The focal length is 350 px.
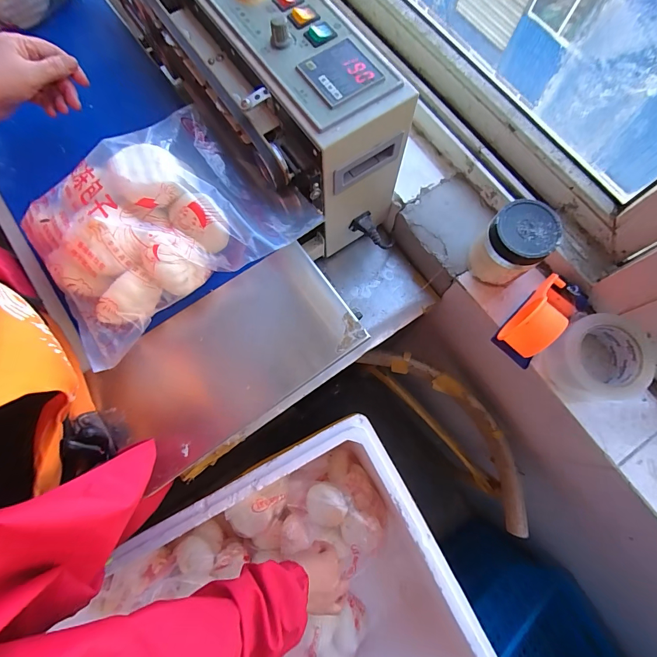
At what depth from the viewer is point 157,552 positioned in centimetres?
67.0

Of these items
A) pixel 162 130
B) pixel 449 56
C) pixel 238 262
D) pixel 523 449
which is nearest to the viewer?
pixel 238 262

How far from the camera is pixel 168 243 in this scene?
14.19 inches

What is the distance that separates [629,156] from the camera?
0.436 meters

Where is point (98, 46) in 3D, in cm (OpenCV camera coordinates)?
(-39.7, -48.6, 60.1)

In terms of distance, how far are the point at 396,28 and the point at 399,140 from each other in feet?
1.177

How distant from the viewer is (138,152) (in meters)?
0.387

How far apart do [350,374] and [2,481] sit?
0.720m

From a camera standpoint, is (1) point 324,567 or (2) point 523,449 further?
(2) point 523,449

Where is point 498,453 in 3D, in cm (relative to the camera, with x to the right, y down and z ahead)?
(30.3, 22.3, 62.3)

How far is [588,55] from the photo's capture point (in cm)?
41.2

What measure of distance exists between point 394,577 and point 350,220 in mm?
789

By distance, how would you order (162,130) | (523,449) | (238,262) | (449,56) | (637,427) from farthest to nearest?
(523,449) → (449,56) → (637,427) → (162,130) → (238,262)

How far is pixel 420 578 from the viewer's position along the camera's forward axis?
0.765 metres

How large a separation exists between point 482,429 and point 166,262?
585mm

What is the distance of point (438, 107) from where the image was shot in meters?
0.581

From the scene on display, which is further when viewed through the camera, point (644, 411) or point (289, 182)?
point (644, 411)

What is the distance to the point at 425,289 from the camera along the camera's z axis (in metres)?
0.598

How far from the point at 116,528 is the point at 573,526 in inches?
33.02

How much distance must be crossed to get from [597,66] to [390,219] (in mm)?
307

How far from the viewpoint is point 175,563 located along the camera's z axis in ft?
2.125

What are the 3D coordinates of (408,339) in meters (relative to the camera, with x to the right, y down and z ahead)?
(0.181, 0.024, 0.786)
